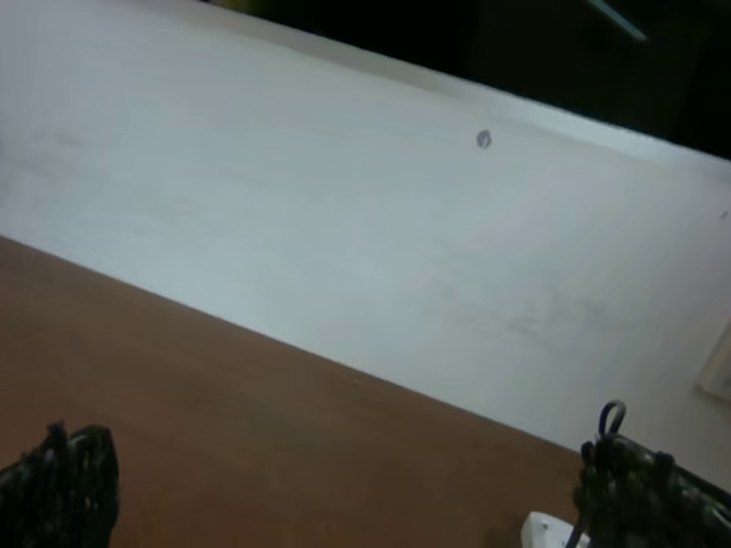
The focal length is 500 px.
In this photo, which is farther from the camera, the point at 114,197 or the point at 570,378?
the point at 114,197

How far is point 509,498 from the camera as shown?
0.517 metres

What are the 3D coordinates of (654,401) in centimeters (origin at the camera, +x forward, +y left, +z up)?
(61.8, -36.0, -15.9)

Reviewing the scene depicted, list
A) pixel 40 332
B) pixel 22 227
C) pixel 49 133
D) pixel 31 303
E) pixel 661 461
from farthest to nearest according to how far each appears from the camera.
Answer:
pixel 22 227 > pixel 49 133 > pixel 31 303 > pixel 40 332 > pixel 661 461

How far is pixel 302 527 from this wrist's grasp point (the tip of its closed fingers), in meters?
0.353

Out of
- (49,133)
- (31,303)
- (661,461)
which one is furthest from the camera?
(49,133)

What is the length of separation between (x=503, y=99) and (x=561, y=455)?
44.5 cm

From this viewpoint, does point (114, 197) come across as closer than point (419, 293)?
No

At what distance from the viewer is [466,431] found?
61.5cm

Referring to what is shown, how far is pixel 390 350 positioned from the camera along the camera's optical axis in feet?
2.174

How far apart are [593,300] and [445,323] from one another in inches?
7.08

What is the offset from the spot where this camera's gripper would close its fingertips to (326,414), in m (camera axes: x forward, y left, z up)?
(0.463, 0.042, -0.124)

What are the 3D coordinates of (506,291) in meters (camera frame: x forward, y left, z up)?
(0.616, -0.175, -0.022)

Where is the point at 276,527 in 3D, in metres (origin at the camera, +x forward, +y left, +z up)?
(0.391, 0.071, -0.202)

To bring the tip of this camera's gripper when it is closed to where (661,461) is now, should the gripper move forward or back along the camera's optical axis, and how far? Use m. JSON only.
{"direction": "back", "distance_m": 0.017}

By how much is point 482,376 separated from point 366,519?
280mm

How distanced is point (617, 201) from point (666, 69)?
0.479ft

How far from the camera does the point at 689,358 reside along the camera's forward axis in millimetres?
598

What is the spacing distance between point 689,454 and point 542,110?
18.44 inches

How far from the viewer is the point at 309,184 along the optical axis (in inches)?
24.60

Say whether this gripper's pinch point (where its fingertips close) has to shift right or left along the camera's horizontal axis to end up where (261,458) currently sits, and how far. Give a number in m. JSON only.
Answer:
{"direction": "left", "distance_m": 0.096}

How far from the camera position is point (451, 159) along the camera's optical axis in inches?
23.13

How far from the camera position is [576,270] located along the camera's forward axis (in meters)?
0.595

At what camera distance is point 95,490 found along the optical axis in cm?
8.6

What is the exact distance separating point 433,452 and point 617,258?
12.28 inches

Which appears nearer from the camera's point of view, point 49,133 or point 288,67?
point 288,67

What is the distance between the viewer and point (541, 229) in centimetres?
59.0
